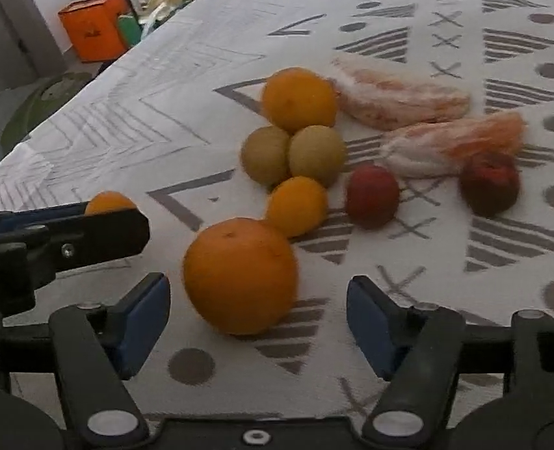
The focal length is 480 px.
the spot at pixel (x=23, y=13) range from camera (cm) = 224
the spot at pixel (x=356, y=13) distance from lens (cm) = 32
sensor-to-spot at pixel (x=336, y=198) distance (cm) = 21
